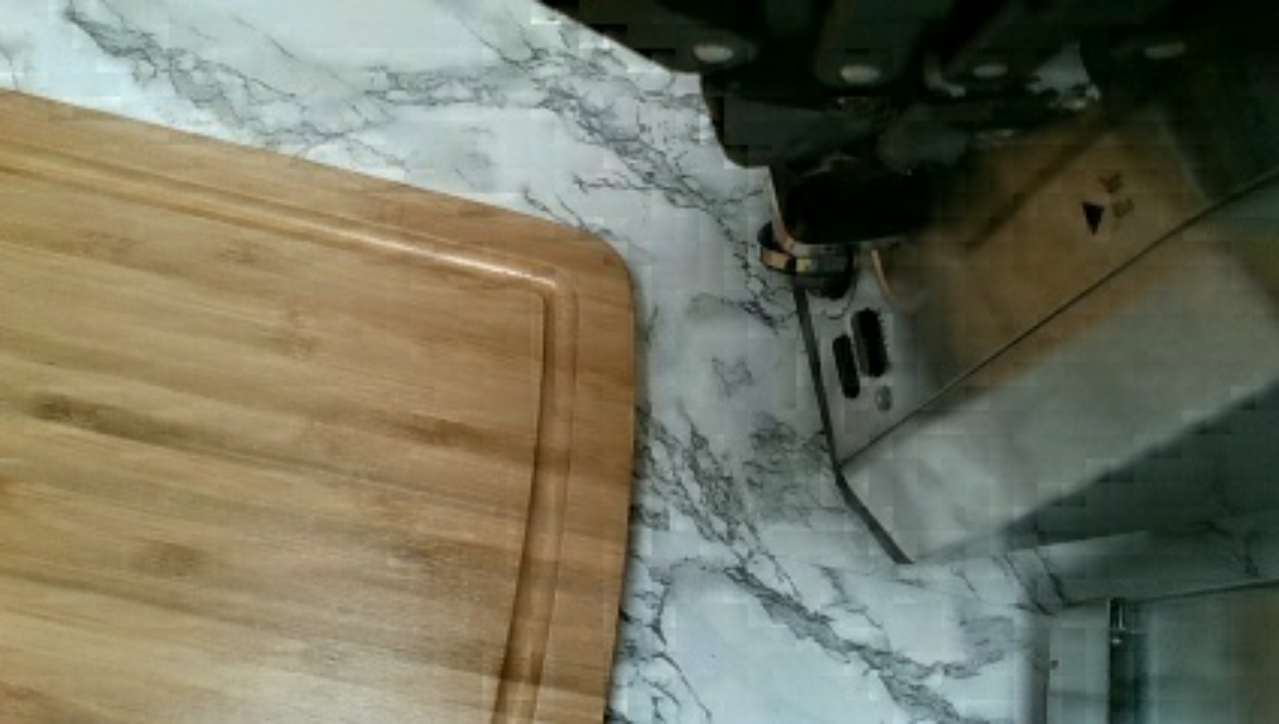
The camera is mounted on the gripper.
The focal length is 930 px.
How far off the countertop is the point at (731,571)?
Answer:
Its height is 0.000 metres.
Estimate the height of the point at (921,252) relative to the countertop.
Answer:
It's 0.095 metres up.
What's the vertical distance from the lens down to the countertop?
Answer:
The camera is at 0.258 metres.
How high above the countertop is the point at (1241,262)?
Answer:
It's 0.158 metres up.
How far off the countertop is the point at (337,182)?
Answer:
Its height is 0.019 metres.
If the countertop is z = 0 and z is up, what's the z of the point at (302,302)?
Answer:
Its height is 0.019 metres.
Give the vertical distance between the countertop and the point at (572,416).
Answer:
Its height is 0.017 metres.
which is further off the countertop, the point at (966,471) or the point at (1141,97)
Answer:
The point at (1141,97) is higher.
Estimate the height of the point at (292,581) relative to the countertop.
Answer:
It's 0.018 metres up.
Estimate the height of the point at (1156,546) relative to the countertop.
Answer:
It's 0.000 metres up.
